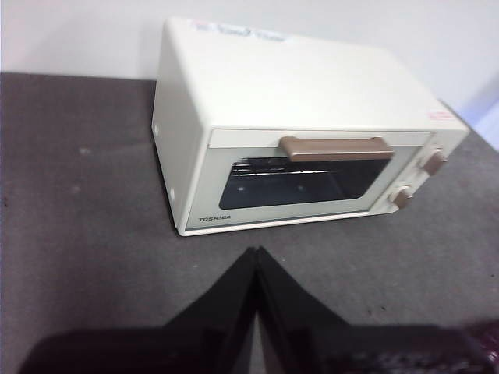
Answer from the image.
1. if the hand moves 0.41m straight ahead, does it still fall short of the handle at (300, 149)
No
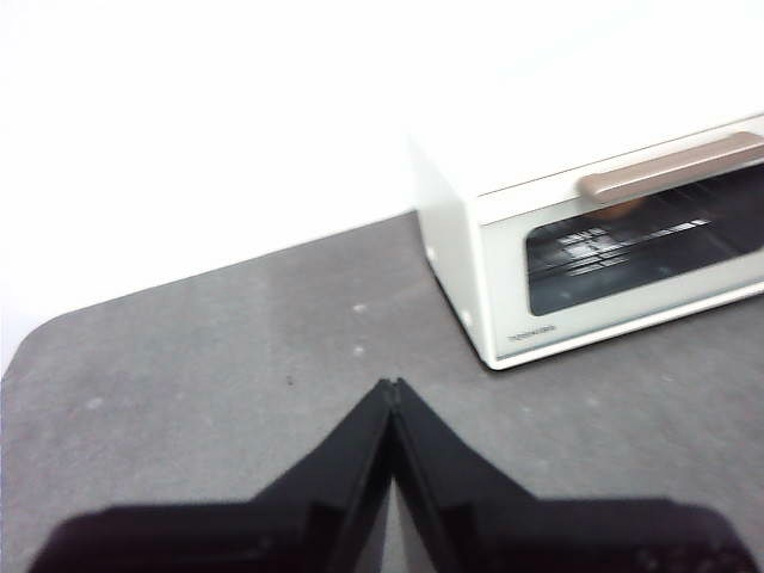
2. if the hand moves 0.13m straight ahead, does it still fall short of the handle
Yes
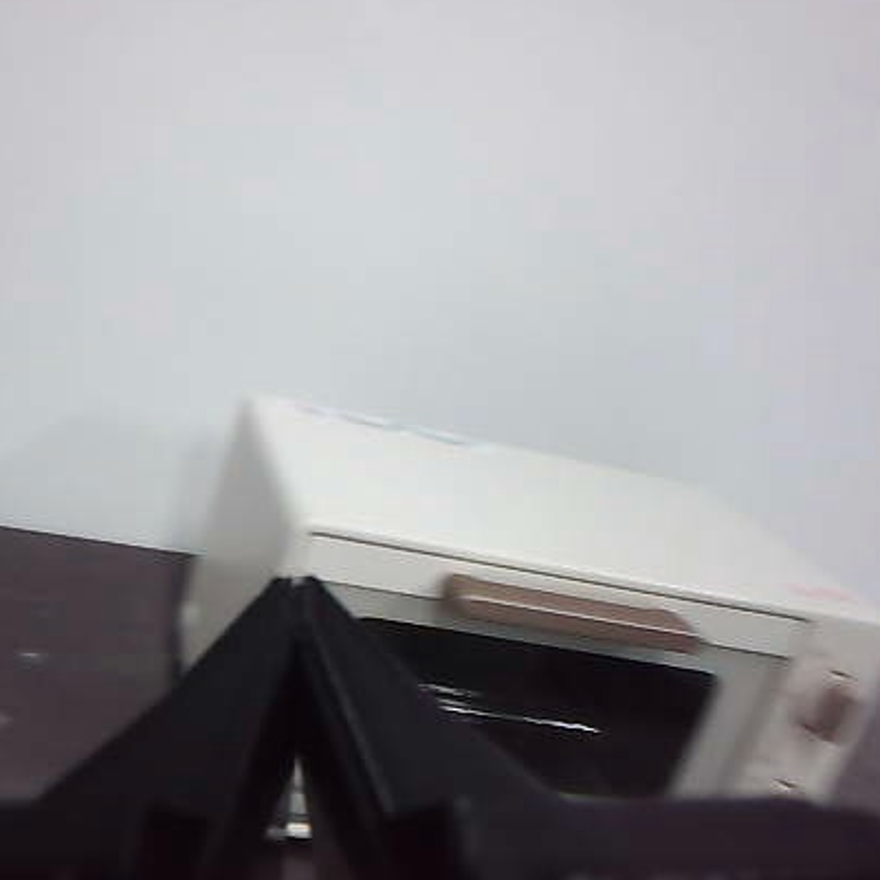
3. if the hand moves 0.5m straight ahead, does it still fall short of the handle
No
